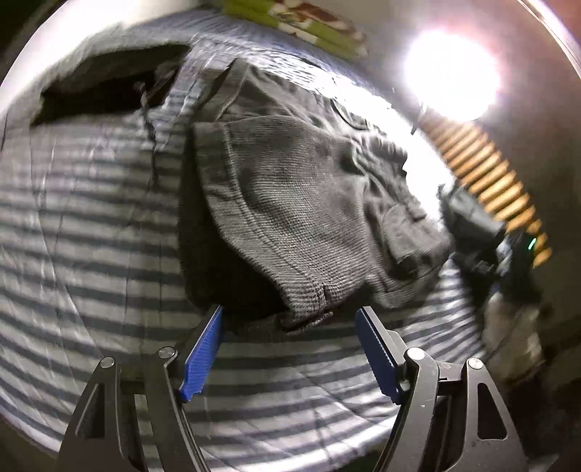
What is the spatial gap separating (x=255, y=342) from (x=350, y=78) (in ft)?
2.989

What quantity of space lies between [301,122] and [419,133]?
806 mm

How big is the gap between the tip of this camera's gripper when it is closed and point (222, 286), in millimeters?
63

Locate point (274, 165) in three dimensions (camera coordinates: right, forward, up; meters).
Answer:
(-0.016, 0.204, 0.079)

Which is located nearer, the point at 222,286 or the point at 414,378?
the point at 414,378

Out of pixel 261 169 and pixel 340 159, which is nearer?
pixel 261 169

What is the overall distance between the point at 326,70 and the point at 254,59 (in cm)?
32.2

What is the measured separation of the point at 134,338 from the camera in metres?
0.120

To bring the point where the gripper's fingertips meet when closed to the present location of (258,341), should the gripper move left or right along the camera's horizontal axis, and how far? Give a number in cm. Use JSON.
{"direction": "left", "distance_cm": 2.5}

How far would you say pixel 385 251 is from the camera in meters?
0.261

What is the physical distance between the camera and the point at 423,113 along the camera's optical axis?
1.999ft

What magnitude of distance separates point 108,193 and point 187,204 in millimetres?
80

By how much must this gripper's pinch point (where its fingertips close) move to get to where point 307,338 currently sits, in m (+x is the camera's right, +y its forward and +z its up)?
(0.013, 0.051, -0.041)

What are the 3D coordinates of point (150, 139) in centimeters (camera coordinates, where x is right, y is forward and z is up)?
(-15.2, 18.6, 11.7)

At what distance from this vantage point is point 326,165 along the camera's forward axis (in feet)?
0.833

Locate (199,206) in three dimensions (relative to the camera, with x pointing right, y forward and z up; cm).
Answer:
(-8.1, 18.3, 3.8)

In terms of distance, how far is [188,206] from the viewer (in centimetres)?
17.9

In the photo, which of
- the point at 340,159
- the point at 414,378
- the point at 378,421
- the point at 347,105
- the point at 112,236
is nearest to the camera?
the point at 414,378

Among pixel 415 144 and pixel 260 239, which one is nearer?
pixel 260 239

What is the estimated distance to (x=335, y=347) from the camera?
189mm

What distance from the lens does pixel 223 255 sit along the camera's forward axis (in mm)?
172

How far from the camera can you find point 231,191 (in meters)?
0.171

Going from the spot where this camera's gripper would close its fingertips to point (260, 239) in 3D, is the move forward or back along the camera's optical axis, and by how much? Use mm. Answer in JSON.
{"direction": "forward", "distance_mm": 32}

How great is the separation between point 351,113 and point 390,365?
514 mm

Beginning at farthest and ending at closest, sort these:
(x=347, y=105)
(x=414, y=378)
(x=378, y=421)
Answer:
1. (x=347, y=105)
2. (x=378, y=421)
3. (x=414, y=378)

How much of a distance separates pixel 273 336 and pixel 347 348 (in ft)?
0.246

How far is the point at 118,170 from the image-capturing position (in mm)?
156
